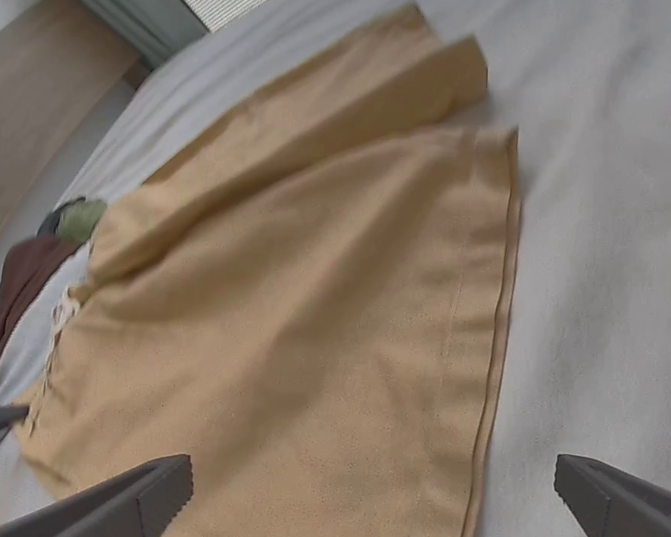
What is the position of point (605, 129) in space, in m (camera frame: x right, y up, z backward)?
(0.136, 0.071, -0.165)

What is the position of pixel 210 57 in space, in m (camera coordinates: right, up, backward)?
(-0.298, 0.489, -0.835)

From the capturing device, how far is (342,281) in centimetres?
19.6

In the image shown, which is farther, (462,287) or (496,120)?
(496,120)

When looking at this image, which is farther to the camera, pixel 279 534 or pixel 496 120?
pixel 496 120

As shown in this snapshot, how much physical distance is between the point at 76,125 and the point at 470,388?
4.338 feet

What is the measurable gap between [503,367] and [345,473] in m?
0.079

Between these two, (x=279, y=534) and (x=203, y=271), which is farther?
(x=203, y=271)

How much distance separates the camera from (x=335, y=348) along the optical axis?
0.618ft

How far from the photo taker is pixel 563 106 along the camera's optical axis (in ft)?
0.619

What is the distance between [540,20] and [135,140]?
0.750 metres

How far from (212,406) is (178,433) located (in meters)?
0.041

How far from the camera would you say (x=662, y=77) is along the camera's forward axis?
159mm

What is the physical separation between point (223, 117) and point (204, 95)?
25.6cm

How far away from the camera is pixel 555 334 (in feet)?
0.438

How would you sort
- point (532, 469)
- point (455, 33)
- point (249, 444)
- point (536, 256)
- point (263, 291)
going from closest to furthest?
point (532, 469) < point (536, 256) < point (249, 444) < point (263, 291) < point (455, 33)

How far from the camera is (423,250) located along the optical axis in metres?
0.185

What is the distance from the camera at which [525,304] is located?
0.147 m

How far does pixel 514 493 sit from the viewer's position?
4.49 inches

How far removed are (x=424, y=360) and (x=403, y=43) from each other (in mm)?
291

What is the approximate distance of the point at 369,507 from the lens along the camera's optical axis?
0.141 m

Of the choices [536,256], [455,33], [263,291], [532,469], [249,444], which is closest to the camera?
[532,469]

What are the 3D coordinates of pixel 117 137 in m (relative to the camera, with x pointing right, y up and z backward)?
(-0.567, 0.332, -0.919)
